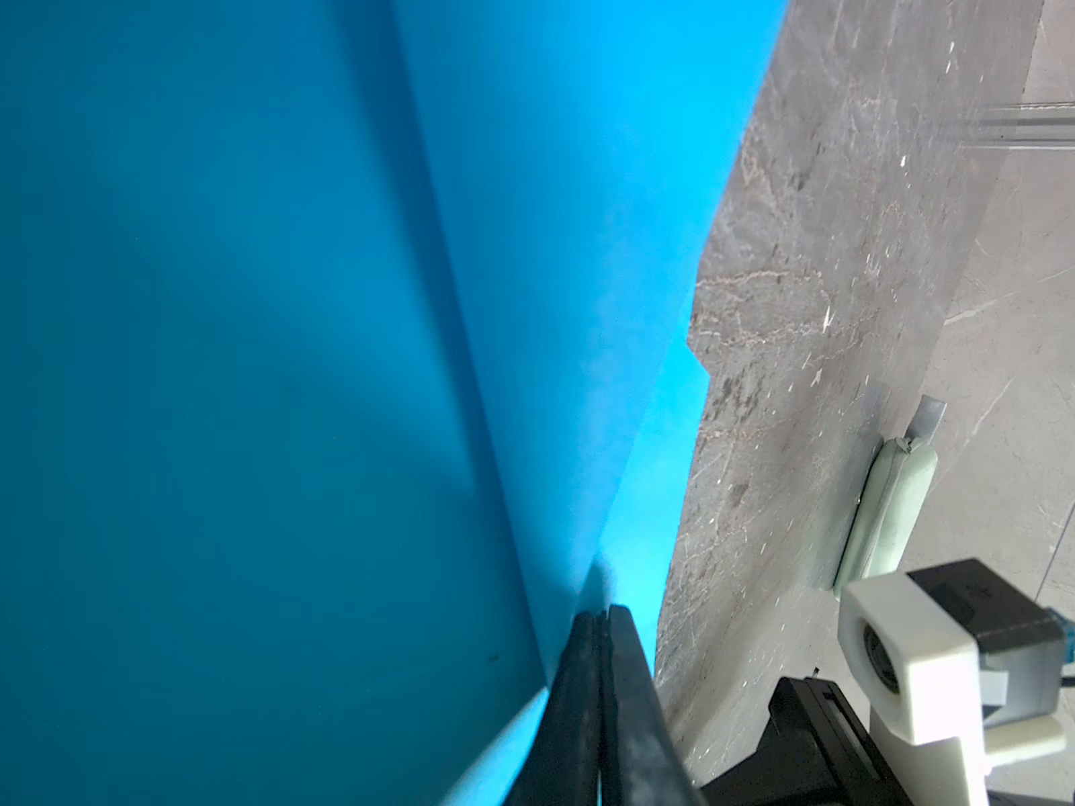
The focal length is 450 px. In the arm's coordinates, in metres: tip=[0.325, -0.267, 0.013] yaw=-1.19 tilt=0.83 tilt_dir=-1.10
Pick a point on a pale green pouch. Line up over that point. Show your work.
Pale green pouch: at (892, 502)
Where the gripper would land: (581, 630)
Error right in the image ≈ 0.371 m
Error up in the image ≈ -0.164 m (measured parallel to the ground, though from here the point appears above the landing spot)
Image right, in the arm's axes = (cos(yaw), sin(yaw)) = (cos(-1.19), sin(-1.19)) = (0.372, -0.928)
Image up, in the arm's axes = (-sin(yaw), cos(yaw)) = (0.928, 0.372)
Move = error right × image right + error up × image up = 0.371 × (0.372, -0.928) + (-0.164) × (0.928, 0.372) = (-0.014, -0.405) m
Target = tip + move = (0.325, -0.267) + (-0.014, -0.405) = (0.311, -0.672) m
Distance to move = √((-0.014)² + (-0.405)²) = 0.405 m
Lined up before moving (within 0.02 m)? 0.405 ≥ 0.02, so no
